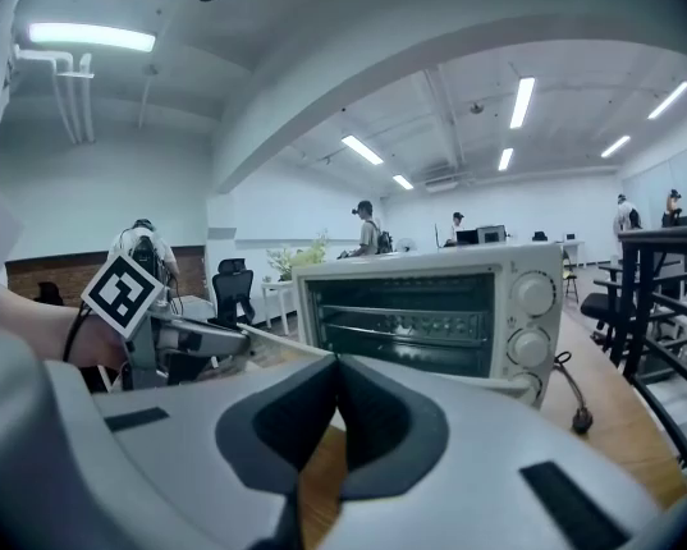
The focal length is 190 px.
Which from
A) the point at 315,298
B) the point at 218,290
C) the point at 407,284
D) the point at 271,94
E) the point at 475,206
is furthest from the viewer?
the point at 475,206

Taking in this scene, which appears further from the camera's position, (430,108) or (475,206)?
(475,206)

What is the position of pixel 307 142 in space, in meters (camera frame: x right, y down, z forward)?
(-0.654, -2.393, 2.990)

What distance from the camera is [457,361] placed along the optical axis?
0.827ft

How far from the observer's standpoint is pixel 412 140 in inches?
133.04

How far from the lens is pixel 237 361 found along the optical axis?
0.704ft

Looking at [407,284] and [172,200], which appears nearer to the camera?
[407,284]

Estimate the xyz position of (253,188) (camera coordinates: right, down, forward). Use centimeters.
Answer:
(-149.3, -141.6, 282.4)

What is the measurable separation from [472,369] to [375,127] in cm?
390.3

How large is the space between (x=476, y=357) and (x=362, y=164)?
470.4 centimetres

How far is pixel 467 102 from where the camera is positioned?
216.5 centimetres

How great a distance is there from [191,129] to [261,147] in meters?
1.743

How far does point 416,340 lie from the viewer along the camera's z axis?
28.9 centimetres

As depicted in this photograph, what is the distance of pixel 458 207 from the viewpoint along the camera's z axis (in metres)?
4.664

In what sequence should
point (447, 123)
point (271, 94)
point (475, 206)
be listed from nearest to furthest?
point (271, 94)
point (447, 123)
point (475, 206)

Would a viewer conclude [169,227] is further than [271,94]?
Yes

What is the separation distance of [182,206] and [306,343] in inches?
111.17

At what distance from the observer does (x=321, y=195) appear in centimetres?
397.0

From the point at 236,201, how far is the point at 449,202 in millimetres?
5215

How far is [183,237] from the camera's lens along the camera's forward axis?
2073 mm

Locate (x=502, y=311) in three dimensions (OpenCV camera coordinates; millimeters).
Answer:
(183, 45, 186)

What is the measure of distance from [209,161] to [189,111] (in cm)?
76.8

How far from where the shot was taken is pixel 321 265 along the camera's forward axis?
0.336 m
